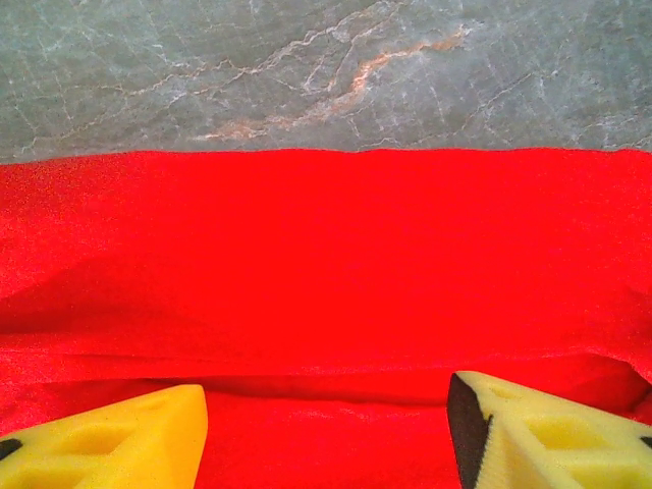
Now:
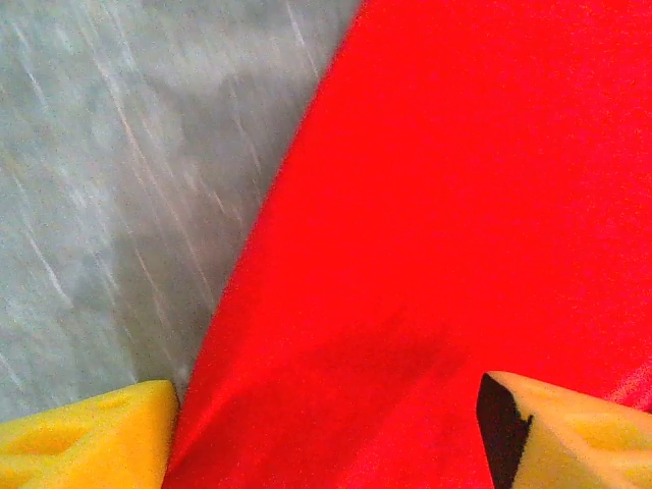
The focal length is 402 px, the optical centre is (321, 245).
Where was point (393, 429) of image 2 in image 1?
[221, 308]
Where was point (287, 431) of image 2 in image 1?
[165, 312]
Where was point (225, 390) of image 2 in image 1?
[131, 291]
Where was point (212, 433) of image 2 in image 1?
[126, 312]
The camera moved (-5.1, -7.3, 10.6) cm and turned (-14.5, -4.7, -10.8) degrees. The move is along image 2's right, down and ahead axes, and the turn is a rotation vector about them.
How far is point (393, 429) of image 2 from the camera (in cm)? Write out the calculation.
Same point in image 1: (221, 308)
Lens distortion: small
Without the rotation = (221, 308) rotated by (14.5, 4.7, 10.8) degrees = (255, 190)
Shift in y = 190 - 429 = -239 px
Pixels from centre = 190 - 245 = -55 px
Depth = (focal length * move down - pixels from centre * move ahead) / shift = (402 * (-7.3) - (-55) * 10.6) / (-239) = (-2934.6 - (-583)) / (-239) = -2351.6 / (-239) = 9.8 cm
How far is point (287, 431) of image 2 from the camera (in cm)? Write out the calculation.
Same point in image 1: (165, 312)
Lens distortion: small
Without the rotation = (165, 312) rotated by (14.5, 4.7, 10.8) degrees = (202, 183)
Shift in y = 183 - 431 = -248 px
Pixels from centre = 183 - 245 = -62 px
Depth = (focal length * move down - pixels from centre * move ahead) / shift = (402 * (-7.3) - (-62) * 10.6) / (-248) = (-2934.6 - (-657.2)) / (-248) = -2277.4 / (-248) = 9.2 cm
